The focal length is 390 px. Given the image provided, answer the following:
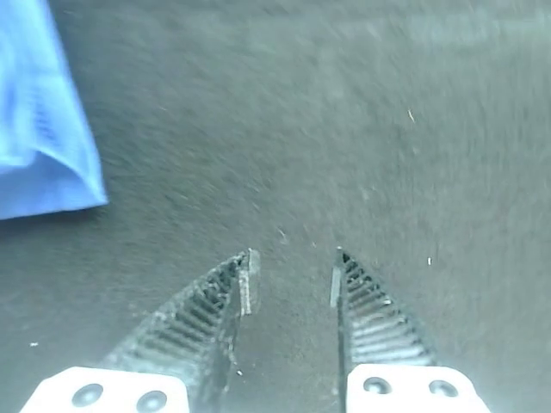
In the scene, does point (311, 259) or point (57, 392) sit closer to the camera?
point (57, 392)

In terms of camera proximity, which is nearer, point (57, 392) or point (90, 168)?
point (57, 392)

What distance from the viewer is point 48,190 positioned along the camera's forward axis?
6.06 inches

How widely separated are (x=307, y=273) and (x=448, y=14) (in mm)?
119

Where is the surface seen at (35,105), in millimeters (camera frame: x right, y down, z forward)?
(-89, -36, 148)

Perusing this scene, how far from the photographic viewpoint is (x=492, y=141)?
0.16m

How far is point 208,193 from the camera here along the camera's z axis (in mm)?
161

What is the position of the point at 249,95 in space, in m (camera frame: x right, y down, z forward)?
(-0.009, -0.042, 0.156)

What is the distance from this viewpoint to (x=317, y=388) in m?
0.17

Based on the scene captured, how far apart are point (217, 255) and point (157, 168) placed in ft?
0.14

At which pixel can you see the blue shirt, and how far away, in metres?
(43, 138), 0.150 metres

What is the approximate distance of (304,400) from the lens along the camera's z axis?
0.573 ft

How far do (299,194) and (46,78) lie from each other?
0.11m

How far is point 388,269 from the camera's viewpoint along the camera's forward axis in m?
0.17

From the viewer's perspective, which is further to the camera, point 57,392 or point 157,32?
point 157,32

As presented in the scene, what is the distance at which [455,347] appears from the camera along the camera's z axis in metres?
0.17

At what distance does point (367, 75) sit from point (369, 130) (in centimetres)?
2.2

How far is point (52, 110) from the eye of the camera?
149 millimetres
